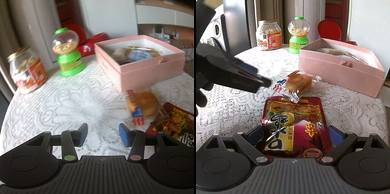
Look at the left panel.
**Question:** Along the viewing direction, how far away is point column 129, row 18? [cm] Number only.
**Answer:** 75.5

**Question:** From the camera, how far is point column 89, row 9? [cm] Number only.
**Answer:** 66.6

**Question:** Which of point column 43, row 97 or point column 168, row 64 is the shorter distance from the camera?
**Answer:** point column 168, row 64

